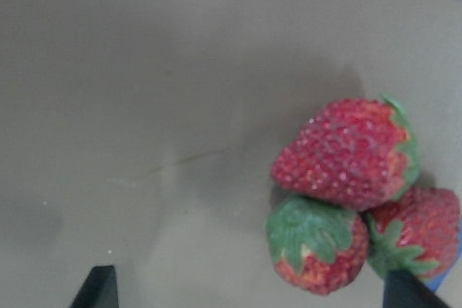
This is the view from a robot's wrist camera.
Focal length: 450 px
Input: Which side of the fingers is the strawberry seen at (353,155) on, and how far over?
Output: 0.025 m to the right
